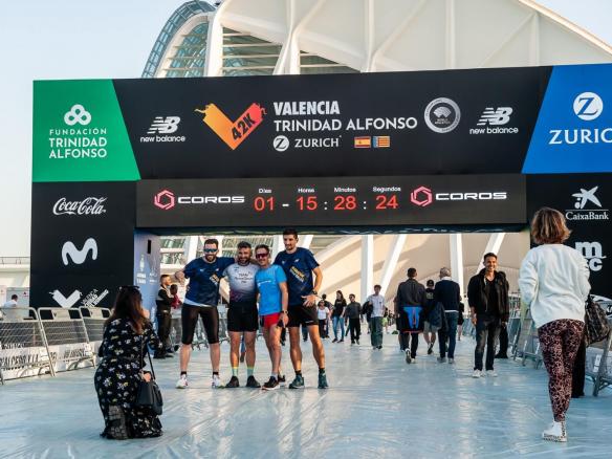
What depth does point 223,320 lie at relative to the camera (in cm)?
2913

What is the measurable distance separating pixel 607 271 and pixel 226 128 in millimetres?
8368

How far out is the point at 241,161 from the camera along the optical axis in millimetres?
19985

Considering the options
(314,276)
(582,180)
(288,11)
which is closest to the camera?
(314,276)

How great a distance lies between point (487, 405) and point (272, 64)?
175 ft

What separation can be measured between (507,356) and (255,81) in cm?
787

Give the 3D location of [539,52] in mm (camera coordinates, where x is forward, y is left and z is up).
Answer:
(53164, -13096, 9919)

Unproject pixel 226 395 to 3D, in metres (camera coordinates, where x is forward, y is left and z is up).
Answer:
(10.42, 0.87, -1.84)

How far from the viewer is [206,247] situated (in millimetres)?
11494

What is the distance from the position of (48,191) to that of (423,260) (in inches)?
2183

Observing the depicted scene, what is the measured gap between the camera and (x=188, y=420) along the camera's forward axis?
8.17 m

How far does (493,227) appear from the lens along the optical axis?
1974 centimetres

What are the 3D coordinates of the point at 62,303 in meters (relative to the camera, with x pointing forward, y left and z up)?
(20.27, 5.25, -1.59)

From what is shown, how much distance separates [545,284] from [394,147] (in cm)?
1288

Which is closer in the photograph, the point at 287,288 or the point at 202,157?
the point at 287,288

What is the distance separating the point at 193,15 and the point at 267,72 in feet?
25.6

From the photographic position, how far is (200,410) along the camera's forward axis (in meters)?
8.96

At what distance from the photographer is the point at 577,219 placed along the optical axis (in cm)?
1918

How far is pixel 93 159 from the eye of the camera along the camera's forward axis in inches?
794

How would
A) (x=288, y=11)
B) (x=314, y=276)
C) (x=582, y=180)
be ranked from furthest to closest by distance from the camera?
(x=288, y=11)
(x=582, y=180)
(x=314, y=276)

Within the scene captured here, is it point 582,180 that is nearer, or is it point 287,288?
point 287,288

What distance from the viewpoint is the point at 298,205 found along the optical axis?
1959cm

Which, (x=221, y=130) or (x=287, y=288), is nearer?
(x=287, y=288)
